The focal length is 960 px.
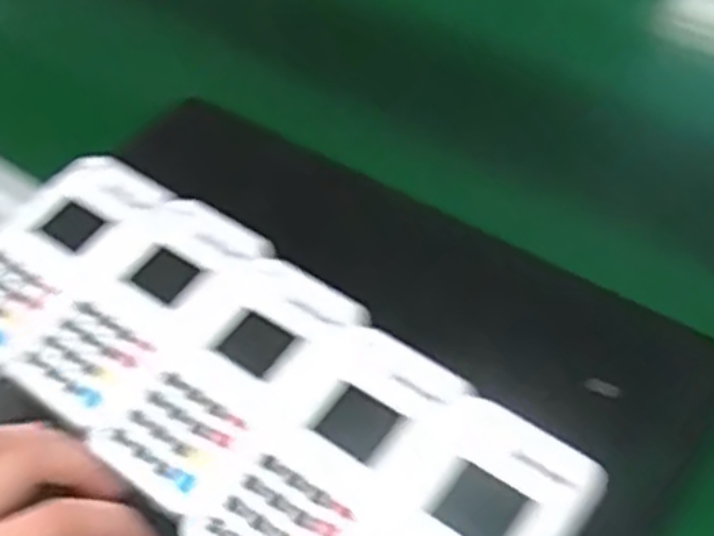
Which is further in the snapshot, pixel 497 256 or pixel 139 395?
pixel 497 256

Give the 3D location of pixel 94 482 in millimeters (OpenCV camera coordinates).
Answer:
(-110, 90, 399)

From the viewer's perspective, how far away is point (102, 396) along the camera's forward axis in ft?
1.417

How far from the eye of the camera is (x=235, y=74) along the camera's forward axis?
134.7 centimetres

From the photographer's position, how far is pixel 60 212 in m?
0.496

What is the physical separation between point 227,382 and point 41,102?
42.24 inches

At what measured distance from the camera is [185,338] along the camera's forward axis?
44.3 cm

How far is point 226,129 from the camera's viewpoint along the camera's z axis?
1.799 feet

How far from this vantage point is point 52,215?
0.498 metres

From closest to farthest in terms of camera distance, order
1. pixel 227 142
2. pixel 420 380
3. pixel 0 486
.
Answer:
pixel 0 486
pixel 420 380
pixel 227 142

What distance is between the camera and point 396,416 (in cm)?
40.8

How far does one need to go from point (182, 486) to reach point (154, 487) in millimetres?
12

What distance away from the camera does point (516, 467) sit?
0.386 m

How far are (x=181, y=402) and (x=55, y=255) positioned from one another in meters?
0.118

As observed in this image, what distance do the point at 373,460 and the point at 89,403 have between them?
5.26 inches

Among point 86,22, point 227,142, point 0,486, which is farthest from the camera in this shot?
point 86,22

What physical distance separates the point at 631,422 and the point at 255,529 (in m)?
0.173

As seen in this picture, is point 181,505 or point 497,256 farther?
point 497,256

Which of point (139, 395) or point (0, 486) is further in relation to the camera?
point (139, 395)

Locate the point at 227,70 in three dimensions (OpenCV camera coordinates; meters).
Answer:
(-0.182, -0.278, 1.342)

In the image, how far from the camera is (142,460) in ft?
1.343

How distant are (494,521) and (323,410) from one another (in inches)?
3.40

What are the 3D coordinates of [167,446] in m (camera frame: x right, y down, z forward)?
(-0.082, 0.077, 0.412)
